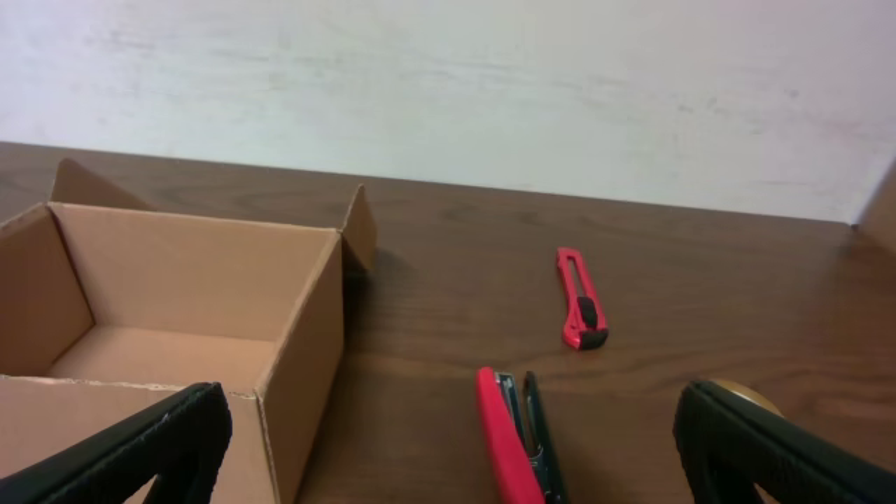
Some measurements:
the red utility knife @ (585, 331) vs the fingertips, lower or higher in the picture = higher
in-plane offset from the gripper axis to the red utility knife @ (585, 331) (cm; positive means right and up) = +11.2, -13.9
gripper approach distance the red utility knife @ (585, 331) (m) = 0.233
